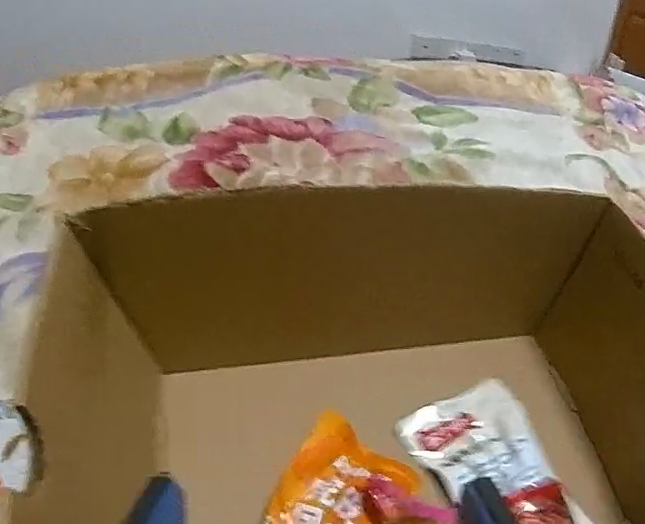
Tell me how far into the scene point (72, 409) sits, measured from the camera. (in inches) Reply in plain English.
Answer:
Relative to the camera, point (72, 409) sits at a depth of 7.1 inches.
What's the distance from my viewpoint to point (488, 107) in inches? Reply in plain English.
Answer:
The distance between the lens and point (488, 107) is 29.1 inches.
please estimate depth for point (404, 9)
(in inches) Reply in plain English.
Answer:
The z-distance from the camera to point (404, 9) is 58.7 inches.
